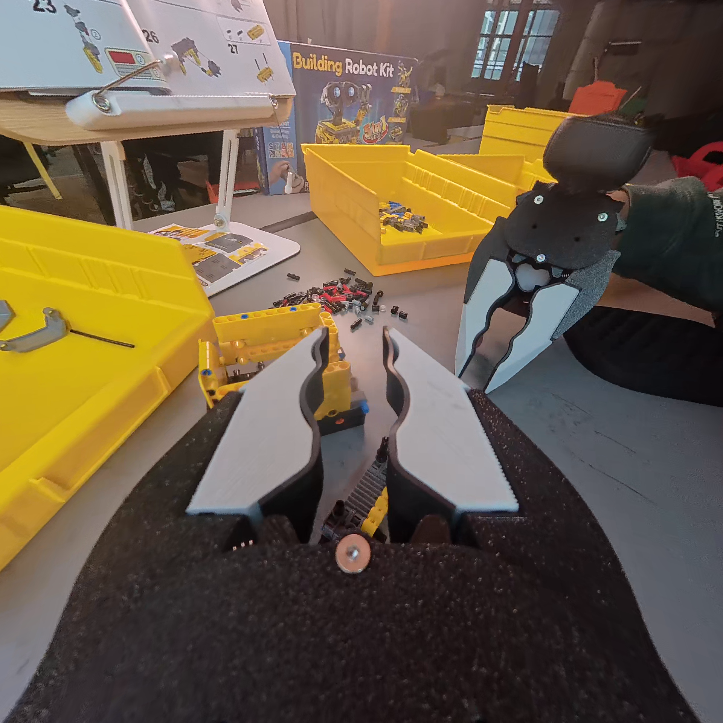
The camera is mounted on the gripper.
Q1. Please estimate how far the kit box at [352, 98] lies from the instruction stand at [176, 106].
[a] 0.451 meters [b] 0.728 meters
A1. [a] 0.451 meters

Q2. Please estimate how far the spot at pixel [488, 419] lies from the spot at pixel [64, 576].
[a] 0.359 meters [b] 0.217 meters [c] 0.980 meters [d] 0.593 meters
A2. [b] 0.217 meters

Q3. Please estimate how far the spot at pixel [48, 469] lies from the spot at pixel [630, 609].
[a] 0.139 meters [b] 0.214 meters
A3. [b] 0.214 meters

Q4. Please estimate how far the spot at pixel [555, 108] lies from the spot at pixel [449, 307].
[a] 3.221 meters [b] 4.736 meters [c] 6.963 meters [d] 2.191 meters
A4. [b] 4.736 meters

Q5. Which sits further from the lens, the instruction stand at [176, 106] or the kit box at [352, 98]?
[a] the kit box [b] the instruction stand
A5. [a] the kit box

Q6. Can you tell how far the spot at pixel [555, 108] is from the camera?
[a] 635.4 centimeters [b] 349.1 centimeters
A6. [b] 349.1 centimeters

